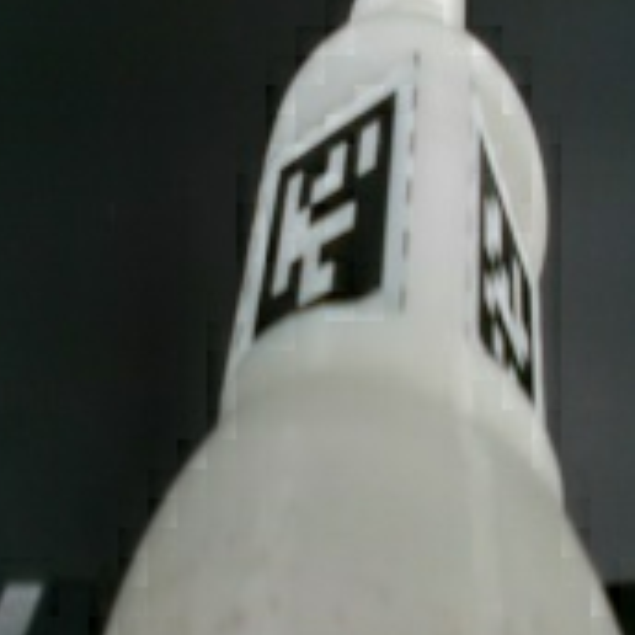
how much further back is the point at x=625, y=164 compared to the point at x=46, y=404
(in centimetres)

approx. 4.8 cm

Which object lies further away from the lens, the point at x=326, y=35 or the point at x=108, y=566?

the point at x=326, y=35

Let me check the distance from the point at x=108, y=566 to the point at x=585, y=127. (in centimetres)

approx. 18.9 cm

Which is more close to camera, the point at x=101, y=330 or the point at x=585, y=127?

the point at x=101, y=330

Not the pixel distance, the real one: how far is the point at x=625, y=164 from the point at x=101, y=330 in centimetres?

approx. 19.1 cm

Guess how far the point at x=614, y=566 is from the lens. (in centimetres)

approx. 19.8 cm

